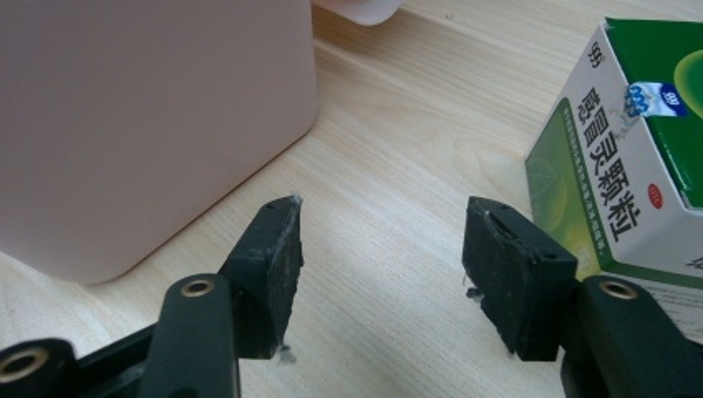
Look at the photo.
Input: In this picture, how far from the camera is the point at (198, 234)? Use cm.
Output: I'd estimate 16.7 centimeters.
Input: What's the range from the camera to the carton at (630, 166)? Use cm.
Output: Depth: 10.5 centimeters.
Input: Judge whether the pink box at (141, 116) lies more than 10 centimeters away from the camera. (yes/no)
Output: yes
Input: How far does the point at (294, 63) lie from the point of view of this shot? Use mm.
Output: The depth is 166 millimeters.
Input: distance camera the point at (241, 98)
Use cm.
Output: 15.2 centimeters, roughly.
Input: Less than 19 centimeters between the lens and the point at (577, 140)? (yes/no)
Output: yes
